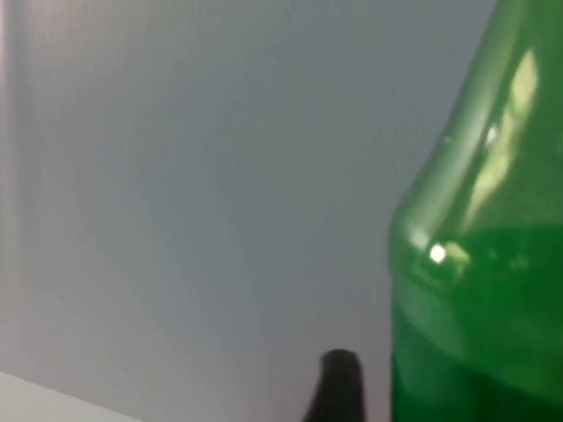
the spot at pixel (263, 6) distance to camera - 28 centimeters
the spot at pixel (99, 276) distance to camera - 36 centimeters
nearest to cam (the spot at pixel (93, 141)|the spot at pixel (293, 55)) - the spot at pixel (293, 55)
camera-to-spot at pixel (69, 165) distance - 36 centimeters
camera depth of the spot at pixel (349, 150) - 26 centimeters
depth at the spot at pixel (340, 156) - 27 centimeters
